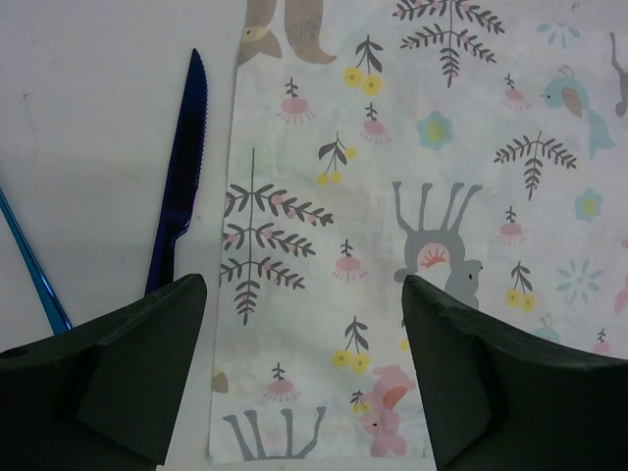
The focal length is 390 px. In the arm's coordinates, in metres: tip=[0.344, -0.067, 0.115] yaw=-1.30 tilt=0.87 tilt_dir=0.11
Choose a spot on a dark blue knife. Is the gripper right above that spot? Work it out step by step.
Dark blue knife: pixel (182, 192)
Where the gripper would land: (276, 259)
Offset right in the picture ≈ -0.060 m
Offset up in the picture ≈ 0.045 m
Picture right, in the arm's axes = (cos(yaw), sin(yaw)) = (cos(-1.30), sin(-1.30)) = (0.267, -0.964)
Picture up, in the arm's axes = (-sin(yaw), cos(yaw)) = (0.964, 0.267)
Move = offset right × picture right + offset up × picture up = -0.060 × (0.267, -0.964) + 0.045 × (0.964, 0.267) = (0.027, 0.070) m
New position = tip + move = (0.344, -0.067) + (0.027, 0.070) = (0.371, 0.003) m
Length of the move = √(0.027² + 0.070²) = 0.075 m
Lined up (within 0.02 m)? 0.075 ≥ 0.02, so no
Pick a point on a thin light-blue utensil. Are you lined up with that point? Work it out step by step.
Thin light-blue utensil: pixel (29, 259)
Where the gripper would land: (276, 259)
Offset right in the picture ≈ -0.152 m
Offset up in the picture ≈ 0.003 m
Picture right, in the arm's axes = (cos(yaw), sin(yaw)) = (cos(-1.30), sin(-1.30)) = (0.267, -0.964)
Picture up, in the arm's axes = (-sin(yaw), cos(yaw)) = (0.964, 0.267)
Move = offset right × picture right + offset up × picture up = -0.152 × (0.267, -0.964) + 0.003 × (0.964, 0.267) = (-0.038, 0.147) m
New position = tip + move = (0.344, -0.067) + (-0.038, 0.147) = (0.306, 0.080) m
Length of the move = √((-0.038)² + 0.147²) = 0.152 m
Lined up (within 0.02 m)? 0.152 ≥ 0.02, so no
